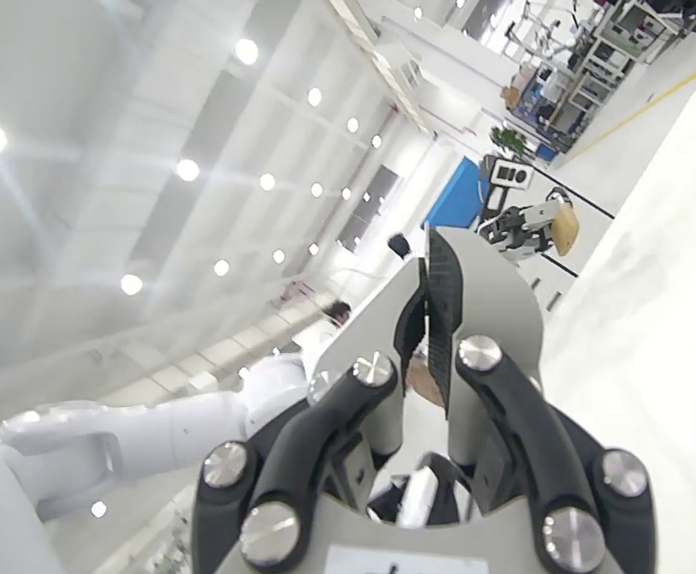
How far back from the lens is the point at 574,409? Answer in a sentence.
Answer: It's about 0.39 meters away.
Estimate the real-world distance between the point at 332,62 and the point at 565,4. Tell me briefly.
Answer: Roughly 3.66 meters.
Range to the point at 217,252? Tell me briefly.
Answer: 5.19 meters or so.
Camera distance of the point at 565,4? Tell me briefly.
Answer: Somewhere near 5.22 meters.
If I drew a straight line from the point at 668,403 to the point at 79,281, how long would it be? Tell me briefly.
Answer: Estimated: 4.46 meters.
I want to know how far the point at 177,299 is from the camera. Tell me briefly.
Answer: 5.12 meters from the camera.
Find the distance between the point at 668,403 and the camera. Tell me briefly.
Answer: About 0.26 meters.
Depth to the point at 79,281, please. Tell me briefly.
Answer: Roughly 3.88 meters.
